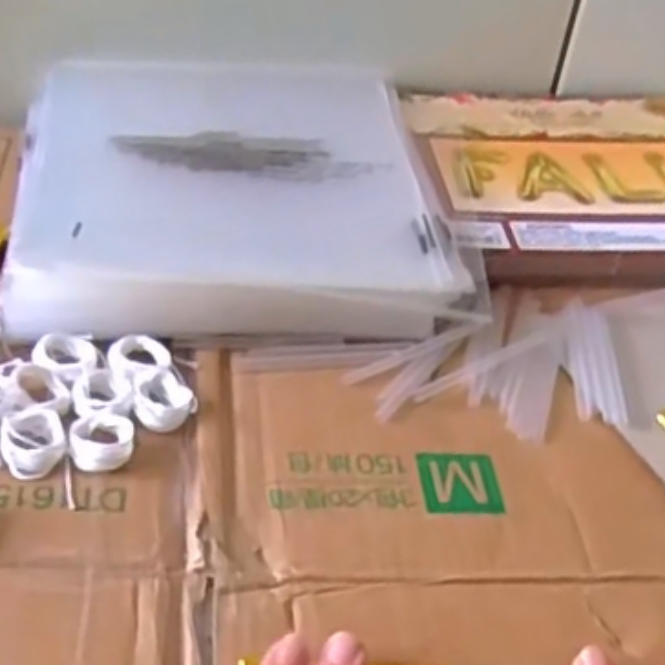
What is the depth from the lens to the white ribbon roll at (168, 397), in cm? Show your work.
Opposite edges: (164, 369), (164, 433)
True size across the line of sight ≈ 2.8 cm
Apparent size = 433 − 369 = 64 px
Focal length ≈ 1050 px
Depth = focal length × true size / apparent size = 1050 × 2.8 / 64 = 45.9 cm
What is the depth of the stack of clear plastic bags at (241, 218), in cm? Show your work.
Opposite edges: (0, 280), (486, 280)
True size across the line of sight ≈ 26.4 cm
Apparent size = 486 − 0 = 486 px
Depth = focal length × true size / apparent size = 1050 × 26.4 / 486 = 57.0 cm
